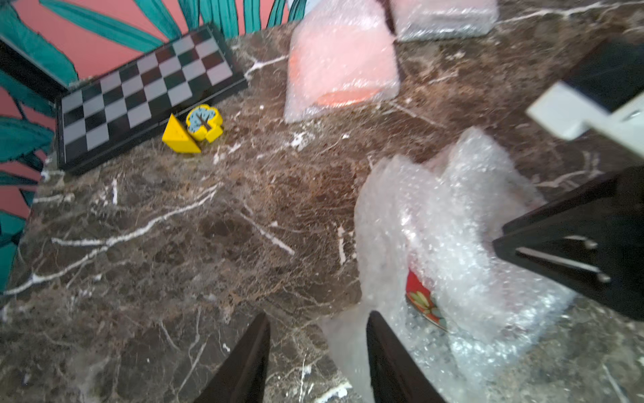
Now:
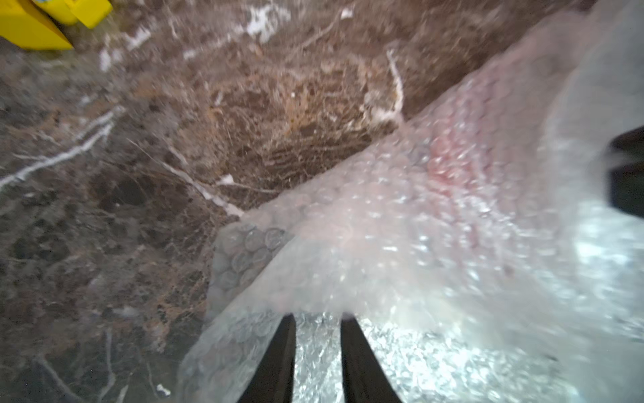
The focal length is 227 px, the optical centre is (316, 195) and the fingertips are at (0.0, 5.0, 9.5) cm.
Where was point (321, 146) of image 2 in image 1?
[328, 207]
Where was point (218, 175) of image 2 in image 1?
[269, 221]
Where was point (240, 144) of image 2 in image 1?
[283, 204]
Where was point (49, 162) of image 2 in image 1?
[180, 210]
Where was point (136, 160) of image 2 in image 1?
[225, 211]
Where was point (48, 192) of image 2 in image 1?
[177, 226]
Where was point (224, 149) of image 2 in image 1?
[274, 207]
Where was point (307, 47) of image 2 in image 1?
[323, 153]
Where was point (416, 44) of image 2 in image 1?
[384, 152]
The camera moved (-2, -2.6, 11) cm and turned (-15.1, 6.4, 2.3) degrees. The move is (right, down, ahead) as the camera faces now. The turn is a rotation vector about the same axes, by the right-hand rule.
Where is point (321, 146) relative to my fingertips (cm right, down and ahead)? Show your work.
Match in image 1: (328, 207)
Lens distortion: small
With the camera's turn undone = (328, 207) rotated by (15.1, -6.4, -2.3) degrees = (302, 146)
Parallax in x = 302 - 321 = -19 px
Pixels from centre = 302 - 316 = -14 px
Depth = (focal length × move right - pixels from centre × move ahead) / parallax = (227 × (-2) - (-14) × 11) / (-19) = (-454 - (-154)) / (-19) = -300 / (-19) = 15.8 cm
Right of the camera ≈ 0.3 cm
Down from the camera ≈ -3.2 cm
From the fingertips = (right, down, depth) - fingertips = (0.3, -3.2, 15.8) - (0.0, 5.0, 9.5) = (0.3, -8.2, 6.3) cm
Would the fingertips close on that exact spot? no
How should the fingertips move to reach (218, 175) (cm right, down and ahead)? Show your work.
Match in image 1: (269, 221)
Lens distortion: small
With the camera's turn undone = (269, 221) rotated by (15.1, -6.4, -2.3) degrees = (241, 163)
Parallax in x = 241 - 218 = 23 px
Pixels from centre = 241 - 316 = -75 px
Depth = (focal length × move right - pixels from centre × move ahead) / parallax = (227 × (-2) - (-75) × 11) / 23 = (-454 - (-825)) / 23 = 371 / 23 = 16.1 cm
Right of the camera = (x - centre x) × depth / focal length = (218 - 316) × 16.1 / 227 = -7.0 cm
Down from the camera = (y - centre y) × depth / focal length = (175 - 195) × 16.1 / 227 = -1.4 cm
From the fingertips = (right, down, depth) - fingertips = (-7.0, -1.4, 16.1) - (0.0, 5.0, 9.5) = (-7.0, -6.4, 6.6) cm
Would the fingertips close on that exact spot? no
